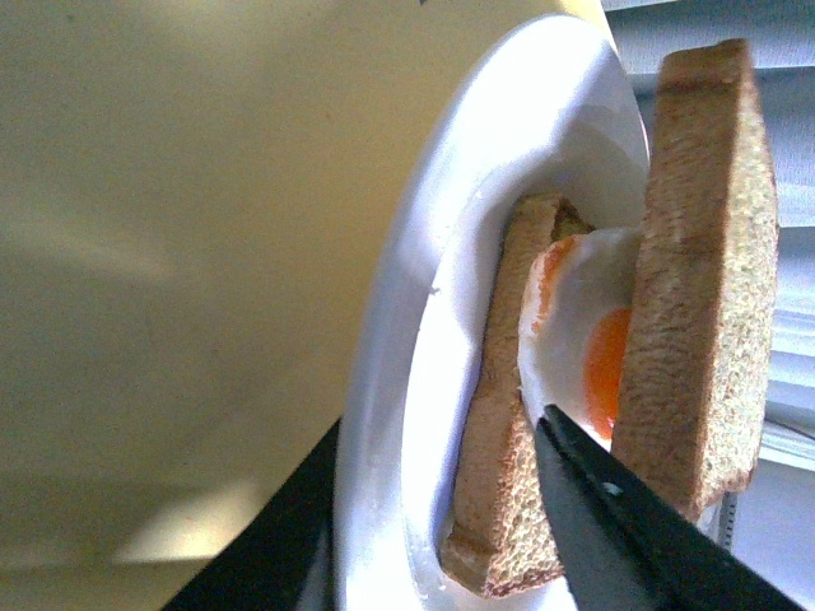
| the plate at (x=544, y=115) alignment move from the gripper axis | 2.6 cm right and 4.8 cm up. |
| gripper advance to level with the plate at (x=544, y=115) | 6.0 cm. |
